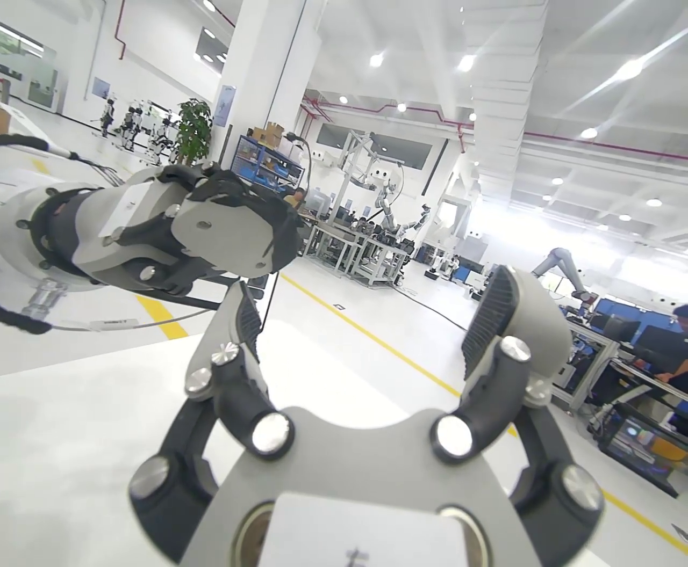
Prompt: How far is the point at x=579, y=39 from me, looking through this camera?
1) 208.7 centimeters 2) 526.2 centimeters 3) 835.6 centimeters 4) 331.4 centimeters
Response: 4)

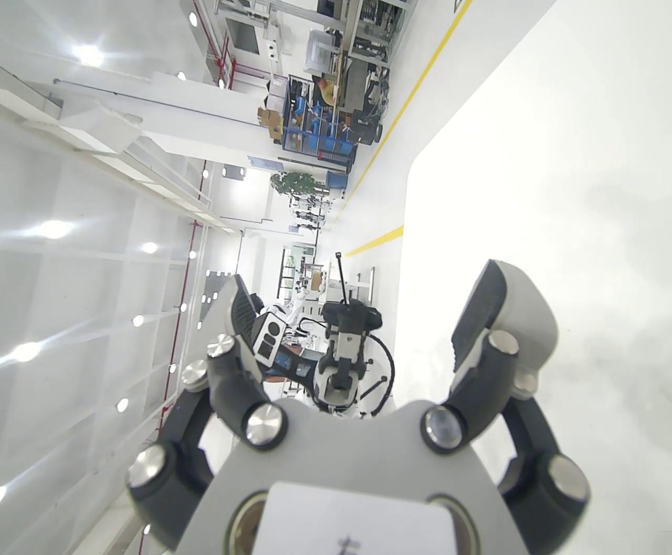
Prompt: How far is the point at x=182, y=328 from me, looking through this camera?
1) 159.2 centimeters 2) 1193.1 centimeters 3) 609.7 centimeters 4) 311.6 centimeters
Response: 3)

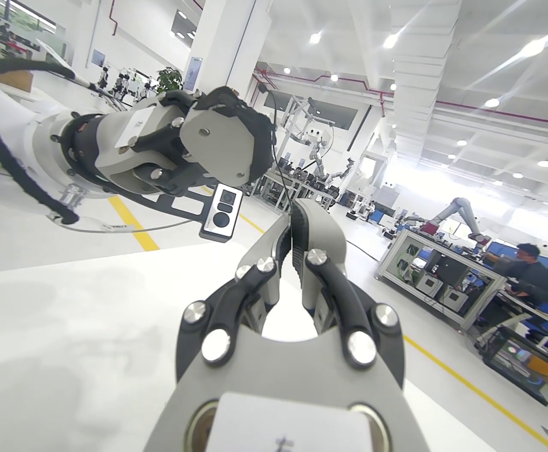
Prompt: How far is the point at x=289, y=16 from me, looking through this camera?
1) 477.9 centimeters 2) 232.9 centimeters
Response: 1)

